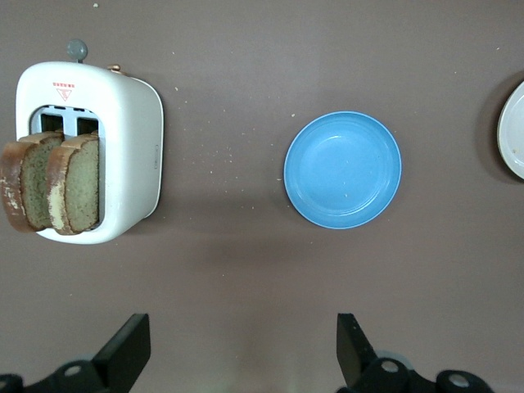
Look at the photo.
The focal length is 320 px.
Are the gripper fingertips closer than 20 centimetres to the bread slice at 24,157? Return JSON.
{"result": false}
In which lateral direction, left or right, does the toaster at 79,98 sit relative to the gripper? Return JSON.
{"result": "left"}
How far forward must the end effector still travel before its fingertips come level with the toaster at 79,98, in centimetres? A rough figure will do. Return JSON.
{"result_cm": 21}
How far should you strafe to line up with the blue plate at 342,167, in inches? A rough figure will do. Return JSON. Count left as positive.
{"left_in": -6}
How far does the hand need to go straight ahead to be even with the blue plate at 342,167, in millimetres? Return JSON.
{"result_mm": 391}
